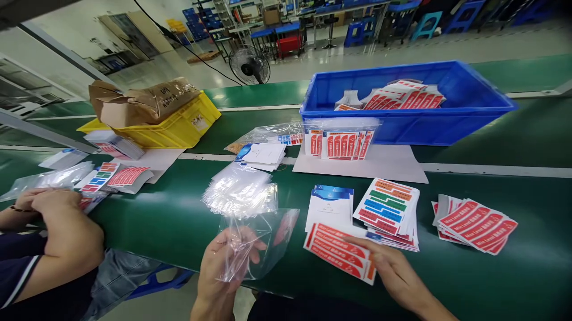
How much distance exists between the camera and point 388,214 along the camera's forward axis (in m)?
0.298

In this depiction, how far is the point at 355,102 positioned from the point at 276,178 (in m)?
0.484

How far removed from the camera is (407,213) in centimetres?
29.5

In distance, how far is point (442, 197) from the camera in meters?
0.331

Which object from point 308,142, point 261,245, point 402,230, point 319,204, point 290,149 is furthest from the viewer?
point 290,149

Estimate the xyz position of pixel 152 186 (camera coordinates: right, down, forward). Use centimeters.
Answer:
(-53.7, 12.0, 55.5)

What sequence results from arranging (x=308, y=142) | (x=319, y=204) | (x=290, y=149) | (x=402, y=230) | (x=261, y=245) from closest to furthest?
(x=261, y=245) < (x=402, y=230) < (x=319, y=204) < (x=308, y=142) < (x=290, y=149)

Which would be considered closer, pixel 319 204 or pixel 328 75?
pixel 319 204

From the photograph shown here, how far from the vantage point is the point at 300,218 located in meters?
0.357

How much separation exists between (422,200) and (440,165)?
6.43 inches

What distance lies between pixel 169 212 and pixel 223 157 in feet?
1.050

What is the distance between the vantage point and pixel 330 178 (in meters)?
0.439

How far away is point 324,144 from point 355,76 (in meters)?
0.406

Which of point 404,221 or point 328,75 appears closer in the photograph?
point 404,221

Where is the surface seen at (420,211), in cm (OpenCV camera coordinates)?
(31.8, 15.4, 33.8)

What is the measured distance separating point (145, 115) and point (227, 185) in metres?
0.443

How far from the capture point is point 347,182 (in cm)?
42.3

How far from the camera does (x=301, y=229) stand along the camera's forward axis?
0.339 metres

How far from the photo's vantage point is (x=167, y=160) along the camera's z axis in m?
0.637

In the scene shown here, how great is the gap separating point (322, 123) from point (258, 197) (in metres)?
0.344

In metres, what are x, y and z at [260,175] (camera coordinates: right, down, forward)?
(-0.093, 0.053, 0.469)

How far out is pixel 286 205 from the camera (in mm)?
388
